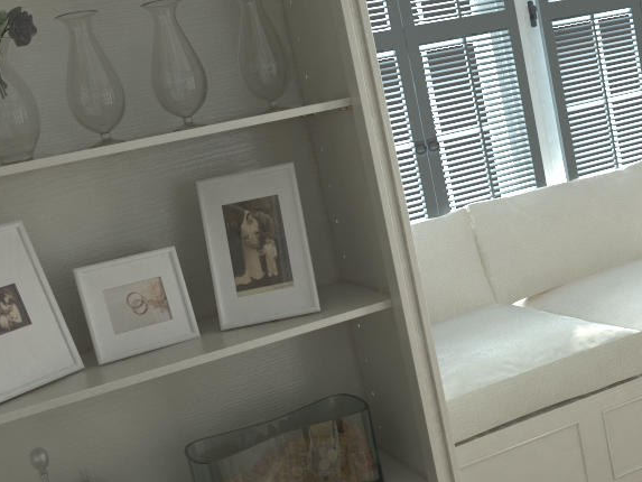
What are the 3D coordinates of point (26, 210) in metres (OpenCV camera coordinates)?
(-0.59, -0.06, 2.06)

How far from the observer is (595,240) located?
3.30 m

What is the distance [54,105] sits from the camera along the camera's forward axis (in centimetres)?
207

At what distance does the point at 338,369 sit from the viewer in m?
2.32

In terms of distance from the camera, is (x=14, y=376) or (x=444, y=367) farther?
(x=444, y=367)

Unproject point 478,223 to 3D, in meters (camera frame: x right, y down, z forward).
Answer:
(0.52, -0.06, 3.24)

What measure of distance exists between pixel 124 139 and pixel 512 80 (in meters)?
1.71

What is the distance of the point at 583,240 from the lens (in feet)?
10.8

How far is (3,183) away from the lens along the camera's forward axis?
6.71ft

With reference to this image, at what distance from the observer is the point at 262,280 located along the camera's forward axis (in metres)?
2.02

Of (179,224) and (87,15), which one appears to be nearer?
(87,15)

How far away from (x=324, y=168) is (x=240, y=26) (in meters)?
0.37

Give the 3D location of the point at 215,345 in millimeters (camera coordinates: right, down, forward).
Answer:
(-198, 198, 1914)

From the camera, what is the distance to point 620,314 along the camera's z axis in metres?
2.85

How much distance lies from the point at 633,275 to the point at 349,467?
151 cm

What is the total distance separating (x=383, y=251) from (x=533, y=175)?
1.58 metres

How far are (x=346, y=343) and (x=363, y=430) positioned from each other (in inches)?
11.7

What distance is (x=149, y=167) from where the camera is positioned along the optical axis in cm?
214

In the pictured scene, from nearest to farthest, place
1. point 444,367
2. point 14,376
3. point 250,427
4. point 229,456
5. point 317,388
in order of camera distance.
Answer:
point 14,376 < point 229,456 < point 250,427 < point 317,388 < point 444,367

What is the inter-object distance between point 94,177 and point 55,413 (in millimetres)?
489

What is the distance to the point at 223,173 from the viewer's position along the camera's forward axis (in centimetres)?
220

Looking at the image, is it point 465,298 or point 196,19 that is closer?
point 196,19

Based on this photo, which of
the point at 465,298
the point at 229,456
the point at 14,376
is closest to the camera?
the point at 14,376
